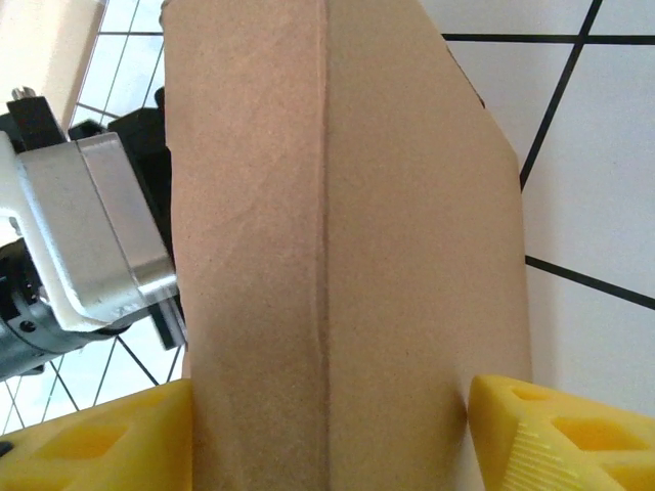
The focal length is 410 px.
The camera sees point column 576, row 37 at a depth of 17.9 cm.
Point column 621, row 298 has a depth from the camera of 15.6 cm.
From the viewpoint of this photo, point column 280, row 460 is 6.4 cm away.
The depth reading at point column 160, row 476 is 7.1 cm.
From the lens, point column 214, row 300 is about 7.4 cm away.
